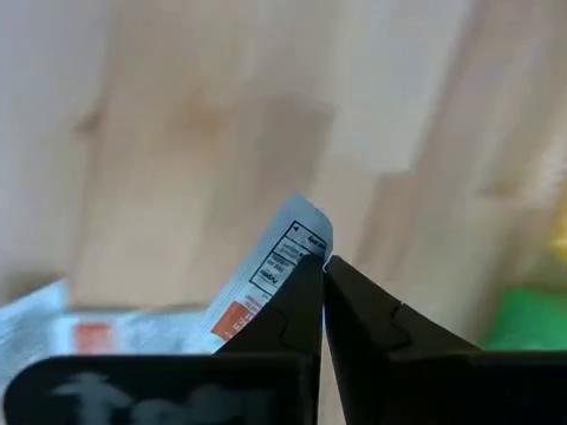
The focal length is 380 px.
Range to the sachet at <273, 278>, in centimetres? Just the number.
11.9
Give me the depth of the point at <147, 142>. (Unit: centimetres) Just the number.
15.0
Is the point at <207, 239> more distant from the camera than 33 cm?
No.
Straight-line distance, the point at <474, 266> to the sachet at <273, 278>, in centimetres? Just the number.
13.3
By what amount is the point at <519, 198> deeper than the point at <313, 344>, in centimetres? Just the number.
13.1
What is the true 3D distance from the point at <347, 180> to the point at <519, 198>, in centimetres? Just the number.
9.4
